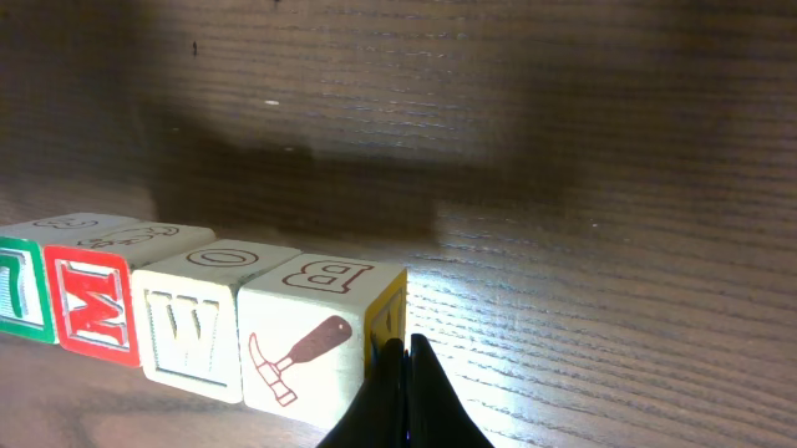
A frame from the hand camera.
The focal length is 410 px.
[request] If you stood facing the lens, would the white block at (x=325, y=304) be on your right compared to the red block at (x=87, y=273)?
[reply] No.
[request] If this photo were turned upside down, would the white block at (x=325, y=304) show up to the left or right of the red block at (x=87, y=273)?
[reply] Left.
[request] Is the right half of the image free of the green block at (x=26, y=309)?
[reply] Yes.
